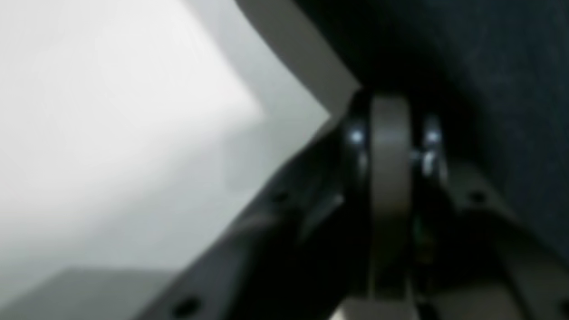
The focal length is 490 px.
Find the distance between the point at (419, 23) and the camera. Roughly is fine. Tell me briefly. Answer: About 4 inches.
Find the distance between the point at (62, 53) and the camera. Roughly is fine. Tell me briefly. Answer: About 5 inches.
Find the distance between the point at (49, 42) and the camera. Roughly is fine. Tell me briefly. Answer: About 5 inches.
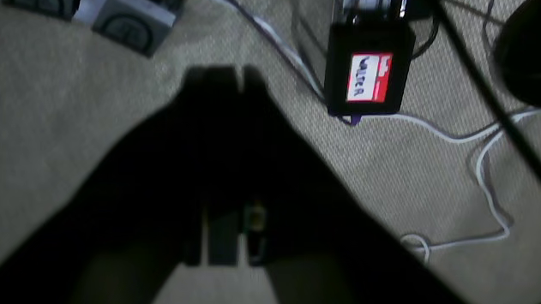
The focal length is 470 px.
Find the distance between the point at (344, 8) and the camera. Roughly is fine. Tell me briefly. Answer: About 23 inches.
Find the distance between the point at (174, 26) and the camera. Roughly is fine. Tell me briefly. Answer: About 25 inches.
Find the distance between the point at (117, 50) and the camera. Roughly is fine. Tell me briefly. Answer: About 26 inches.
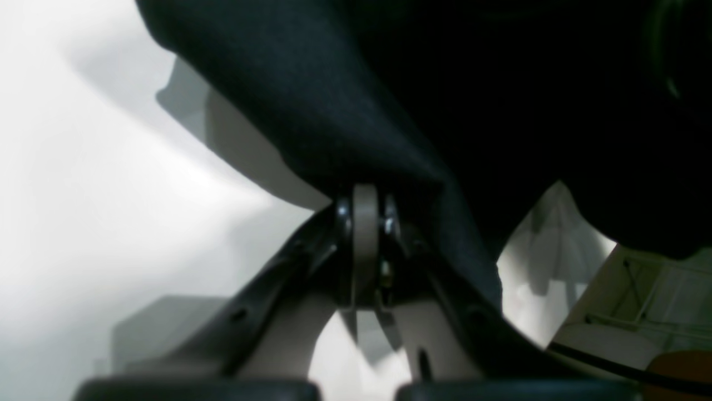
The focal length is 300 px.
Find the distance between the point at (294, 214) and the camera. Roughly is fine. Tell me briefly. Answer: About 5 inches.
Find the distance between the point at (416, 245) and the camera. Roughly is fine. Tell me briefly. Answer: About 3 inches.
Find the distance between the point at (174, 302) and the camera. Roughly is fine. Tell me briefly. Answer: About 4 inches.
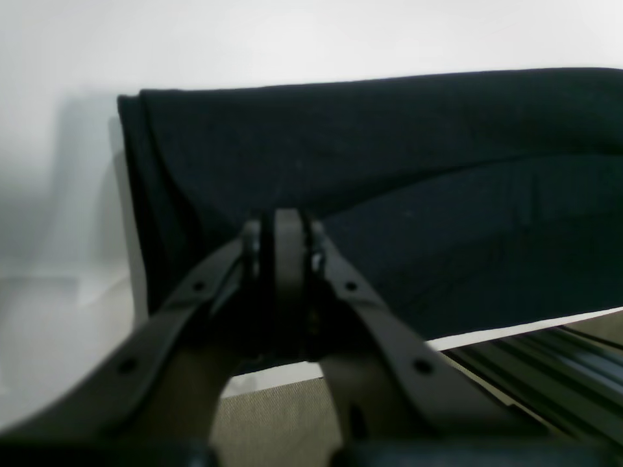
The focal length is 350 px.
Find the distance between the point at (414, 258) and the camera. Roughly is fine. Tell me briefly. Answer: About 9 inches.
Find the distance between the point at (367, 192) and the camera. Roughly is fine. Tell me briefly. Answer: About 8 inches.
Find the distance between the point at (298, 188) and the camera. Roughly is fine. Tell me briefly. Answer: About 8 inches.
